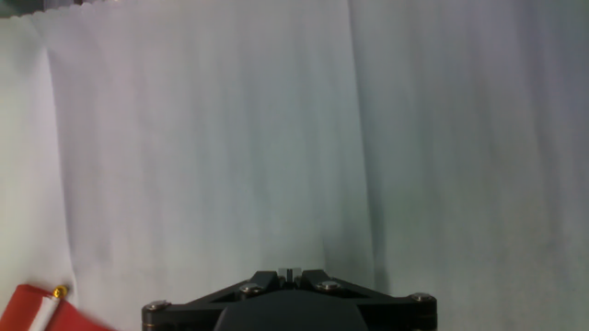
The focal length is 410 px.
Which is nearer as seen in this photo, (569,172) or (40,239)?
(569,172)

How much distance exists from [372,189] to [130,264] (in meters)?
0.183

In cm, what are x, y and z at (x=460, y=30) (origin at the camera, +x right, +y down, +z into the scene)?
(11.4, -9.1, 29.0)

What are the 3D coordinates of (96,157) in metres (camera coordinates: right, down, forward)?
(-0.147, -0.003, 0.305)

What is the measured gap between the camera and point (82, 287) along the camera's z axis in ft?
1.001

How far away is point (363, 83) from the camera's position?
29.4 cm

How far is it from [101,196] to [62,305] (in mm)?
85

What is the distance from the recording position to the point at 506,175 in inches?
11.35

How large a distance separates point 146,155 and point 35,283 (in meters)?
0.125

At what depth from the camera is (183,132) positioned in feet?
0.990

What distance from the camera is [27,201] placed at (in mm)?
306

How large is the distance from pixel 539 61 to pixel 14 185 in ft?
1.263

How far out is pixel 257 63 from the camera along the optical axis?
0.980 feet

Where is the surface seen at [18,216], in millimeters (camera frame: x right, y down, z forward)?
(-205, 40, 307)

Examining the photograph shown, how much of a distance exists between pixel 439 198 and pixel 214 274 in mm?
168

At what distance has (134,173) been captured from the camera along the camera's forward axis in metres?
0.304

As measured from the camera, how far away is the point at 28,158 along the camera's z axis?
307 millimetres

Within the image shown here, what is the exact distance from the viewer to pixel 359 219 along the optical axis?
0.294 m

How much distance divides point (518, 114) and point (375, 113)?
0.318ft
